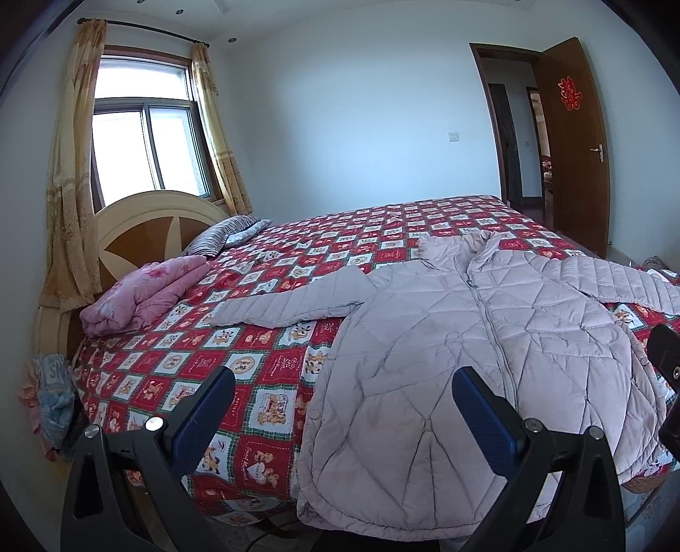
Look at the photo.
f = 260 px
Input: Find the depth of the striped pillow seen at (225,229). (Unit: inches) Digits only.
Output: 59
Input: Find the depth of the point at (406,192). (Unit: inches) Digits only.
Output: 89
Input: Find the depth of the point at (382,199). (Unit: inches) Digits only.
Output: 92
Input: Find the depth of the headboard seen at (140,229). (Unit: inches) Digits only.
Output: 44
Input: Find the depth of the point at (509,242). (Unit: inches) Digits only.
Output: 26
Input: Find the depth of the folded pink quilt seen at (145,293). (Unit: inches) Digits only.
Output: 28
